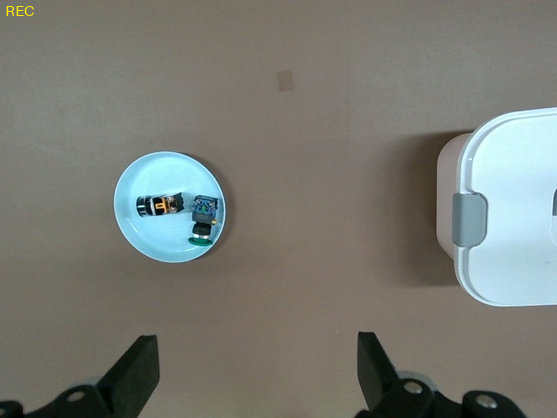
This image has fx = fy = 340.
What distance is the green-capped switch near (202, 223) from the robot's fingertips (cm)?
39.7 centimeters
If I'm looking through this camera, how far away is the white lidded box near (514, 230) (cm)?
39.4 centimeters
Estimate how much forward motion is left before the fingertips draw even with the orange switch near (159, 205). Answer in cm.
36.9 centimeters
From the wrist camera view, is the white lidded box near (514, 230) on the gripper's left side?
no
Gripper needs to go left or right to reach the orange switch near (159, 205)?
left
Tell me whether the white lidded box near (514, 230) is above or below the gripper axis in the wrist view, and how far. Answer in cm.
up 2.1 centimeters
